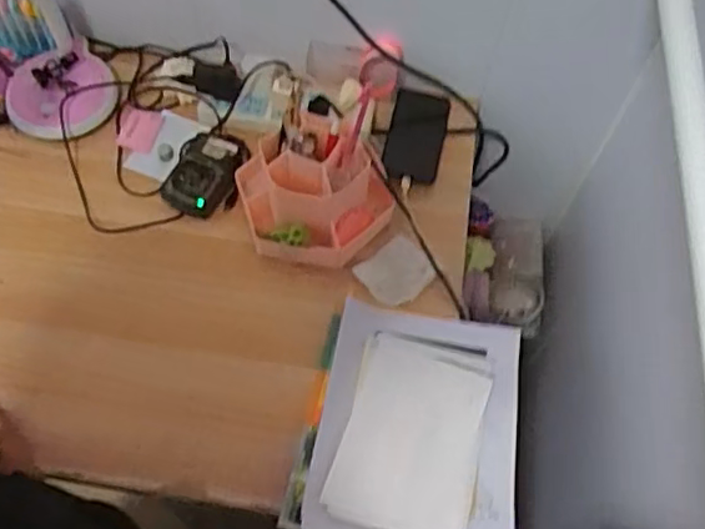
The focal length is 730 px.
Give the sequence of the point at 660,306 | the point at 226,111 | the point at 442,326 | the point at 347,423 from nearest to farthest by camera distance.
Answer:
1. the point at 347,423
2. the point at 442,326
3. the point at 226,111
4. the point at 660,306

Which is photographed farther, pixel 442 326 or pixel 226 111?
pixel 226 111

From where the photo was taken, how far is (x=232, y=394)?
2.694 feet

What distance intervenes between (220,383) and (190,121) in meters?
0.38

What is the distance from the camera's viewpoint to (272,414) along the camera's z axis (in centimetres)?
81.0

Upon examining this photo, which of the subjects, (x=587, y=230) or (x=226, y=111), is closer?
(x=226, y=111)

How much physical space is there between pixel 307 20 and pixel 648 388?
869 mm

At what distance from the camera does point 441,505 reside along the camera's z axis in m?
0.74

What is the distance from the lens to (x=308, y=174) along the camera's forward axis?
0.82 metres

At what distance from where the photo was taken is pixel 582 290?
4.413ft

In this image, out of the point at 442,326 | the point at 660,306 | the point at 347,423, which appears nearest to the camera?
the point at 347,423

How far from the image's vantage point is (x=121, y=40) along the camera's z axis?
3.537 feet

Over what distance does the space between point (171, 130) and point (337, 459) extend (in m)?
0.51

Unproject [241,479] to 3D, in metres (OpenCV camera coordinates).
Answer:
(-0.118, 0.228, 0.778)

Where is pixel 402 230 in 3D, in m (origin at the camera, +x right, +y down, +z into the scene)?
(0.062, -0.043, 0.910)

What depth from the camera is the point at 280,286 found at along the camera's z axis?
887 millimetres

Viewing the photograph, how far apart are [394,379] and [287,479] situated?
6.06 inches

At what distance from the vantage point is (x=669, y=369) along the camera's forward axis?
4.221 ft

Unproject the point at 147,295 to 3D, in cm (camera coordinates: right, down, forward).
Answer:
(-24.3, 3.6, 87.3)

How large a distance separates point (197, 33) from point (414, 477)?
2.193 ft

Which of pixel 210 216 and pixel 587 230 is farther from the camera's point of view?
pixel 587 230

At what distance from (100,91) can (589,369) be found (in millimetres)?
976

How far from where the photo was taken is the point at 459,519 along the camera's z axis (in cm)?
73.6
